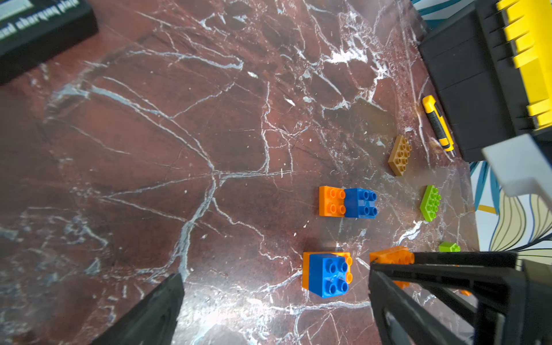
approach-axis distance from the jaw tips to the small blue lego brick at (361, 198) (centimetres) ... 12
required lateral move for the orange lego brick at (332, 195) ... right
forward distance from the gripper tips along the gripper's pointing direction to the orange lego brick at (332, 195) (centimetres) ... 12
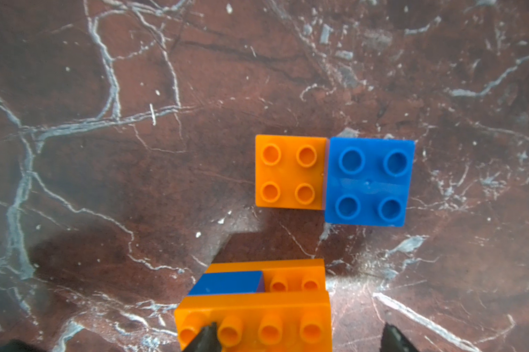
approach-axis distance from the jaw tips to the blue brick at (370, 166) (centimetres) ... 2
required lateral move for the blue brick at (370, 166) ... right
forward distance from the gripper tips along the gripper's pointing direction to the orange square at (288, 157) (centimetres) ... 4
